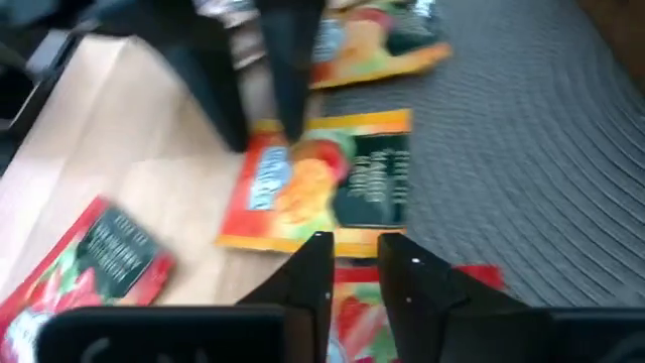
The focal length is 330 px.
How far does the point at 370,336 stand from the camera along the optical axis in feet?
0.361

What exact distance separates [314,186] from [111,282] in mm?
96

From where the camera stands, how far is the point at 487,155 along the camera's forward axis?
5.12 inches

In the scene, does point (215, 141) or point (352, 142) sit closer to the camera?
point (352, 142)

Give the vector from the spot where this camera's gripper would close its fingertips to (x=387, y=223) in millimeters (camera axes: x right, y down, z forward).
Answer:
(13, -4, 15)

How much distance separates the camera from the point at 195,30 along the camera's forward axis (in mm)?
143

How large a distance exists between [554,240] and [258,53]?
0.539 feet

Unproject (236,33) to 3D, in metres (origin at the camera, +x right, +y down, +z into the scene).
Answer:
(-0.051, -0.086, 0.187)

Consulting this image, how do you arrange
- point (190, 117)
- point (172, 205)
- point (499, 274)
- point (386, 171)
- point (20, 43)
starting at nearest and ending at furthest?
point (499, 274) → point (386, 171) → point (172, 205) → point (190, 117) → point (20, 43)

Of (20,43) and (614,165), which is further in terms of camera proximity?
(20,43)

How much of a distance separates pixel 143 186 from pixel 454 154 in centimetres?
14.9

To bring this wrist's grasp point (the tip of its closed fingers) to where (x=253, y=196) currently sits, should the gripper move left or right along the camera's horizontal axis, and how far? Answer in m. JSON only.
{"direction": "left", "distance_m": 0.042}

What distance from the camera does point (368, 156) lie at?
140 mm

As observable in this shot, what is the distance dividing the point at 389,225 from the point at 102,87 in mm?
208

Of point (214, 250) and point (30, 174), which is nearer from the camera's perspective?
point (214, 250)

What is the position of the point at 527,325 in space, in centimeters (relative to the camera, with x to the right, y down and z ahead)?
(2.5, 1.7, 4.0)

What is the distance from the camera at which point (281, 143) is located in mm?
153

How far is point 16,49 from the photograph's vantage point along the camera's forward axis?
214 mm

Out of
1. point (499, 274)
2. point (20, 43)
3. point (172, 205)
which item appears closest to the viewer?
point (499, 274)

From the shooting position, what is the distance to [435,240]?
120mm

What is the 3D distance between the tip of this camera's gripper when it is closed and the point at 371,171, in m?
0.037

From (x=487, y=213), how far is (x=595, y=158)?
4.5 centimetres

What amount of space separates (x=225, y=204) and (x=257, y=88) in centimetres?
6.8

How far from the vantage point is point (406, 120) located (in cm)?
14.5

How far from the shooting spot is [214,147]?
0.166m

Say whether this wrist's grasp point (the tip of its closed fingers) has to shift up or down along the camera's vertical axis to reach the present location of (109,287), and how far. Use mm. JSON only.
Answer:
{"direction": "down", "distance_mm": 25}

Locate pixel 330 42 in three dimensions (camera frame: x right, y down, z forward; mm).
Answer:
(3, -75, 173)
